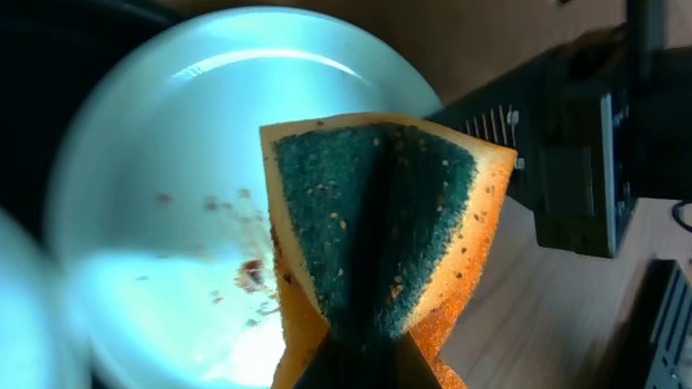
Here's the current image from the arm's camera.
> does the point at column 68, row 20 sit further than 7.6 cm away from the lens
A. Yes
B. No
A
> Who's closer to the camera, the point at column 66, row 29 or the point at column 353, row 227?
A. the point at column 66, row 29
B. the point at column 353, row 227
B
> Estimate the real-world distance between the point at column 117, row 327 and the point at column 141, row 357. Answer in centimeters.
1.6 cm
> How long would a straight line from the point at column 68, row 20 to the point at column 66, row 29 be in centimeters?
0.4 cm
